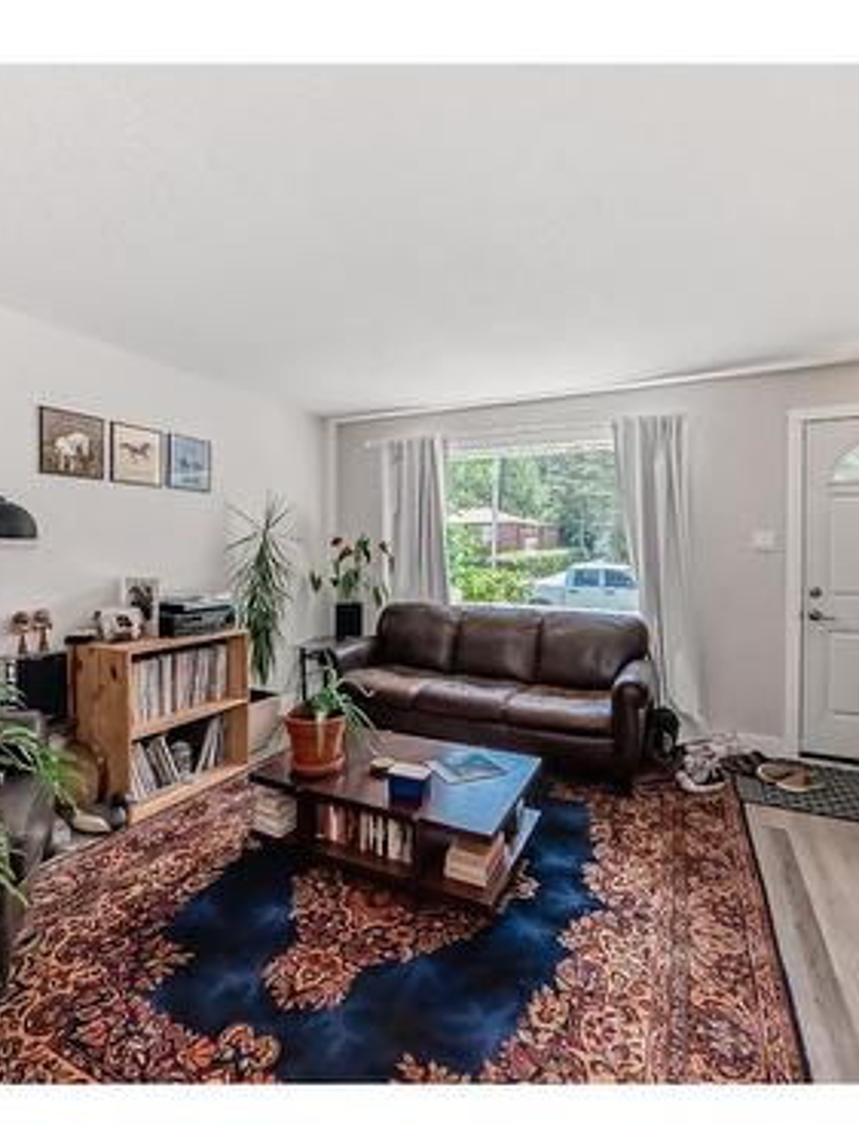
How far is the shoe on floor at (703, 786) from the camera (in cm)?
279.9
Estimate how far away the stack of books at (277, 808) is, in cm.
214.6
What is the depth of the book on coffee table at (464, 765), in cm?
215.8
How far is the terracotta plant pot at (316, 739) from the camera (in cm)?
208.6
